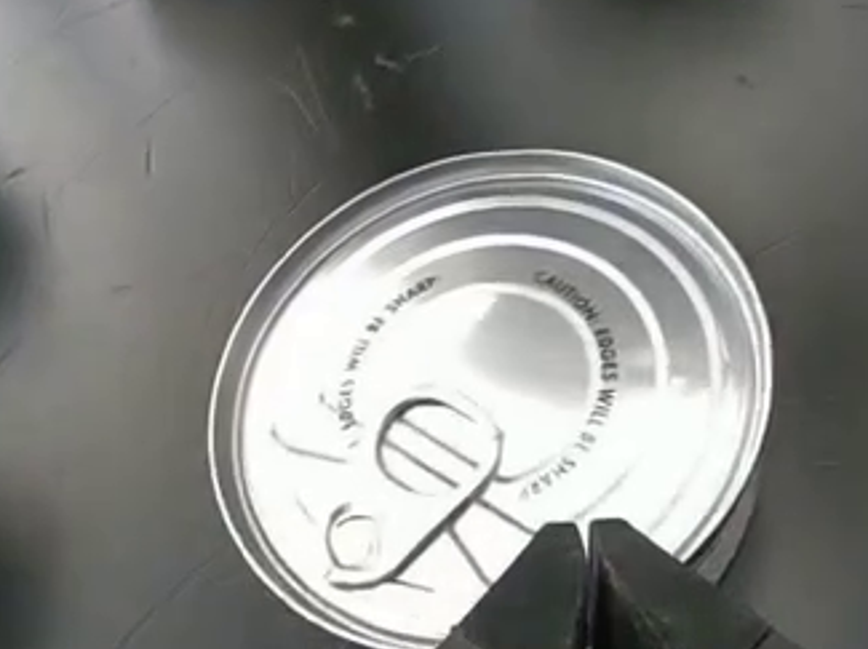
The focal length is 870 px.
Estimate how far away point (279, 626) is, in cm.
15.3
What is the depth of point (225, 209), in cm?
20.3
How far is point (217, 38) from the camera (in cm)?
23.4
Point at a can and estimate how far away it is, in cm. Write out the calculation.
Pixel: (495, 372)
Opposite edges: (212, 471), (761, 313)
Size in pixels = √((761 - 212)² + (471 - 313)²) = 571 px
Actual size ≈ 8.2 cm
Depth = focal length · actual size / size in pixels = 870 · 8.2 / 571 = 12.5 cm
